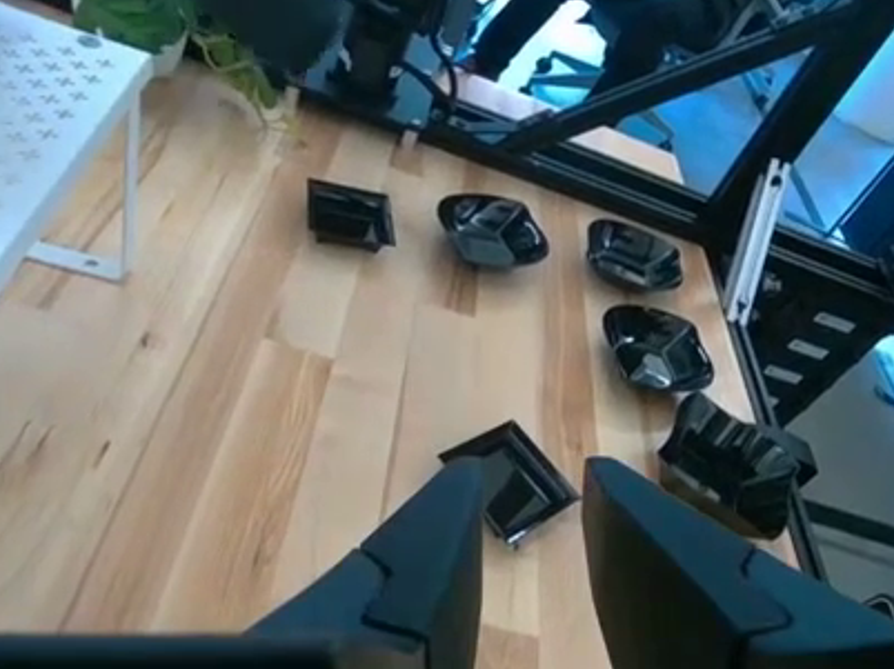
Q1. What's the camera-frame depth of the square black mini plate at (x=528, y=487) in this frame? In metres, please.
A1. 0.414 m

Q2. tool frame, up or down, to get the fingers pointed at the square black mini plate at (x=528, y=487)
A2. down

